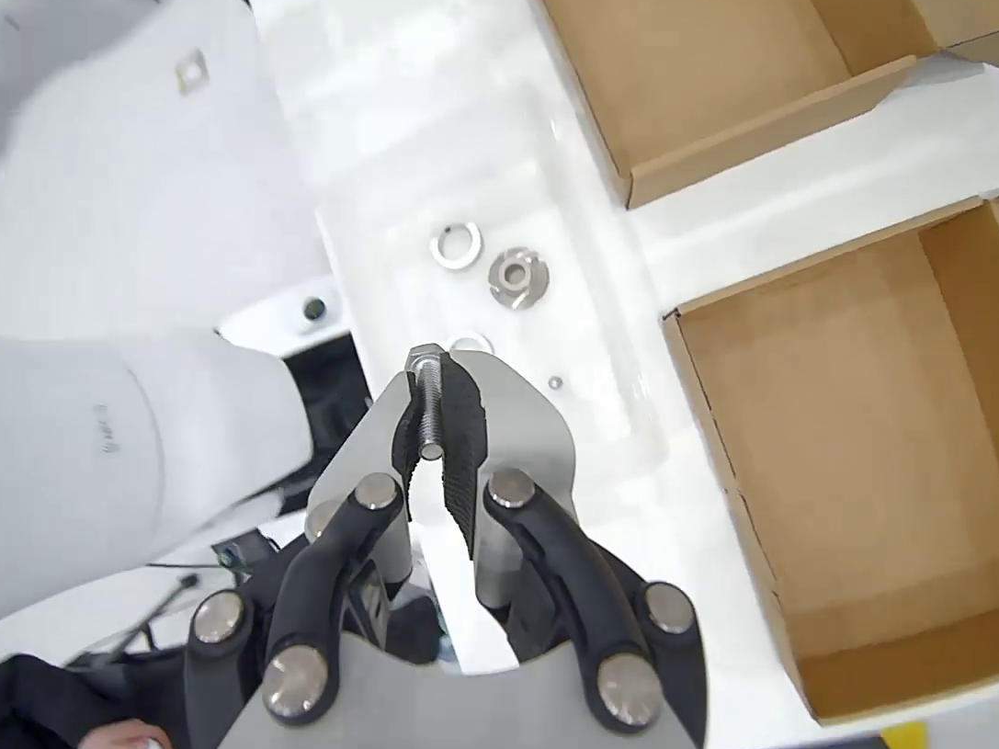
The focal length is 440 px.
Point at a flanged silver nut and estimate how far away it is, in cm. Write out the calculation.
Location: (519, 273)
Edge pixels: (495, 298), (540, 258)
Size in the image = √((540 − 495)² + (298 − 258)²) = 60 px
True size ≈ 5.5 cm
Depth = focal length × true size / size in the image = 440 × 5.5 / 60 = 40.3 cm
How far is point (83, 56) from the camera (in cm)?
35.6
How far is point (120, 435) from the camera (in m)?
0.338
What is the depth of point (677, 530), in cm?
38.0
